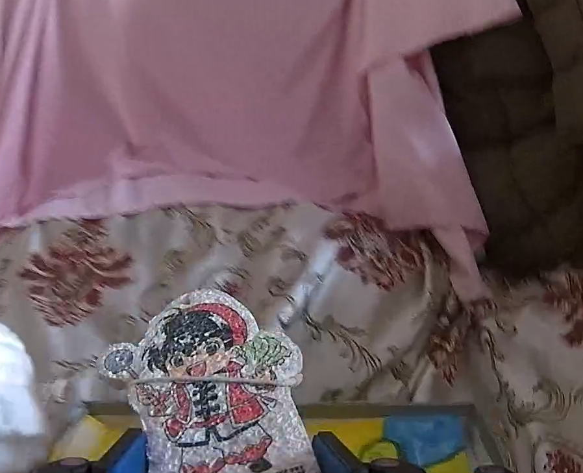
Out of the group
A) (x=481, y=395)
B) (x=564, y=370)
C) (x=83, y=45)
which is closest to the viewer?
(x=564, y=370)

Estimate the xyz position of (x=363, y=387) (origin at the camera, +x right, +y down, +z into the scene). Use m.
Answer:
(0.070, 0.139, 0.432)

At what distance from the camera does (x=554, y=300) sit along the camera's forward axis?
1.578 ft

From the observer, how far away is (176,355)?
0.150 meters

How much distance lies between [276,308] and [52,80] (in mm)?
703

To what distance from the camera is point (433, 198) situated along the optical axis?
602 millimetres

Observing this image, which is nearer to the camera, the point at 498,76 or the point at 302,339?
the point at 302,339

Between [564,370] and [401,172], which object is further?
[401,172]

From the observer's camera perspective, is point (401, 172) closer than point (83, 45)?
Yes

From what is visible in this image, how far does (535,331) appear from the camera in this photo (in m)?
0.458

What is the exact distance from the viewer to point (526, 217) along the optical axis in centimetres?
56.7

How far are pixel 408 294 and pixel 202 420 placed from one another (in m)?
0.419

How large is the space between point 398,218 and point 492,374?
0.249 m

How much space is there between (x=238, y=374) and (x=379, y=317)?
1.205 feet

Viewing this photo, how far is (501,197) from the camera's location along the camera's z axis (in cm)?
58.2

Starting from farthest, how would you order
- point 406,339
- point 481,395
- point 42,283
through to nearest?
point 42,283
point 406,339
point 481,395

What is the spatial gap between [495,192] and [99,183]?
22.03 inches

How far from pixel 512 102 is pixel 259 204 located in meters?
0.378

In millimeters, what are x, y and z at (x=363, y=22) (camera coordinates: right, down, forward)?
(120, -341, 704)

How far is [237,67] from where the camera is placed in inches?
34.62

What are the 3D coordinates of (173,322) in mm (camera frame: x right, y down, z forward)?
(-41, 30, 161)

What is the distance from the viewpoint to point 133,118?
0.841 m

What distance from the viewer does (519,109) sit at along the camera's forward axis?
58.5cm
